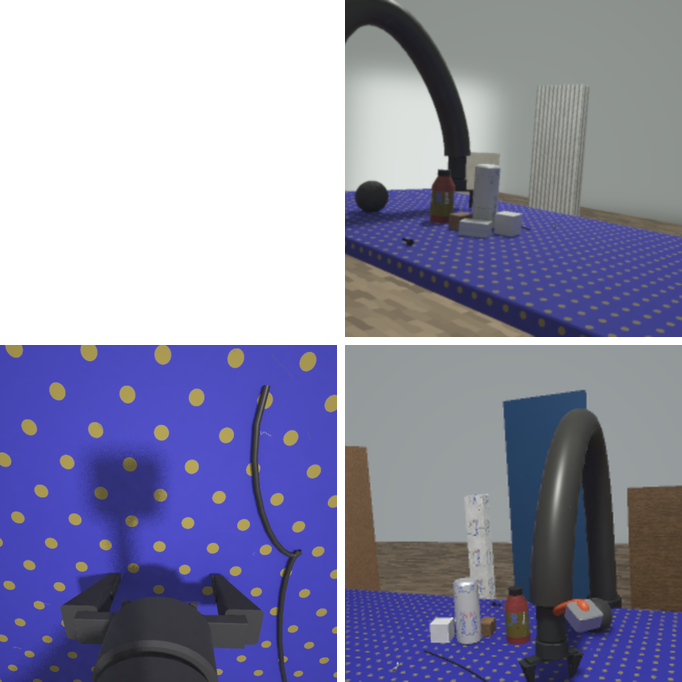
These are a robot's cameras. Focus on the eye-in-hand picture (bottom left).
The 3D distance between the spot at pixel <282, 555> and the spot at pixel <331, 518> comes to 0.041 meters.
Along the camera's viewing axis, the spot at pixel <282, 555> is 0.160 meters out.
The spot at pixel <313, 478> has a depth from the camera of 0.139 meters.
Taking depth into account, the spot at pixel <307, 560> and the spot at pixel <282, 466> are 0.075 meters apart.
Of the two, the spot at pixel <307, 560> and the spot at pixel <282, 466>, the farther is the spot at pixel <307, 560>.
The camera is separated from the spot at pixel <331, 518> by 0.149 meters.
